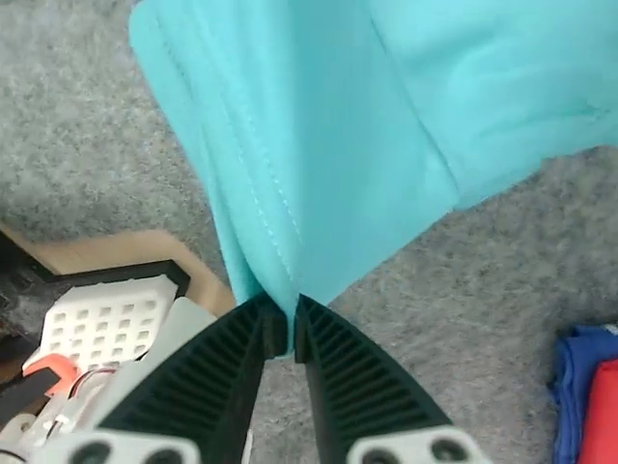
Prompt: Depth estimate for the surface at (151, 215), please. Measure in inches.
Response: 7.8in

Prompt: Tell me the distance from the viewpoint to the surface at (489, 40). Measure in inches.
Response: 6.5in

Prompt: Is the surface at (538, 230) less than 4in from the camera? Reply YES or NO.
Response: NO

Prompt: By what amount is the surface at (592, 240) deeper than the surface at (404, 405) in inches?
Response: 4.7in

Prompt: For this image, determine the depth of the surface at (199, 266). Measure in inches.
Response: 8.3in

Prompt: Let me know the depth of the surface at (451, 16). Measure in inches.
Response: 6.3in

